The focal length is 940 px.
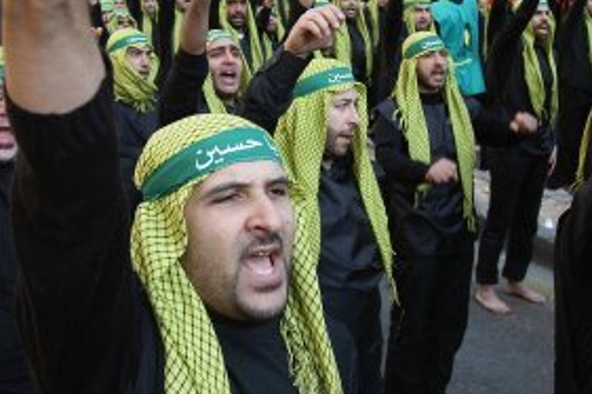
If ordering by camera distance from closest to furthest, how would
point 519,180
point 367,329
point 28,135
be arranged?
point 28,135 → point 367,329 → point 519,180

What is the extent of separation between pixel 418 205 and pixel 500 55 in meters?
1.69

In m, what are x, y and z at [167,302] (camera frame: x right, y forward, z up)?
(-0.24, 1.73, -0.19)

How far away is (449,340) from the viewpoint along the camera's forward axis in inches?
196

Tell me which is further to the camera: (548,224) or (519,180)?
(548,224)

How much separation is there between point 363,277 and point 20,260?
2464 mm

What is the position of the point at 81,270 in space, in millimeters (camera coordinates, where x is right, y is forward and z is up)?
(-292, 1267, -100)

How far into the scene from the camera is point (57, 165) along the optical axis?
114cm

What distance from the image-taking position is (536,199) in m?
6.59

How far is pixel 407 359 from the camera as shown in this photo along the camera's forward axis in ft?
15.9

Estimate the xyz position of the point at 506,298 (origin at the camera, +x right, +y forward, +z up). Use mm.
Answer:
(1460, 6683, -698)

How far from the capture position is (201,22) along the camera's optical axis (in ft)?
11.9

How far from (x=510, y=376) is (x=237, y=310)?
12.9 ft

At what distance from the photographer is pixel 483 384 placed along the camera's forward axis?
17.5 feet

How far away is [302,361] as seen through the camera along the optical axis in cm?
193

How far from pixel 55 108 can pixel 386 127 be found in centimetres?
396

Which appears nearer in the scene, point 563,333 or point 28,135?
point 28,135

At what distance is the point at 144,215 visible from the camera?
189cm

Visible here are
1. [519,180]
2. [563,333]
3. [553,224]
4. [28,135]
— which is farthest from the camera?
[553,224]

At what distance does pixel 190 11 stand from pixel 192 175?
1.92 meters

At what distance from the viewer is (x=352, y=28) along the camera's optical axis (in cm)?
1034

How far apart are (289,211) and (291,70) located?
4.09 ft

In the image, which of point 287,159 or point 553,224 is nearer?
point 287,159
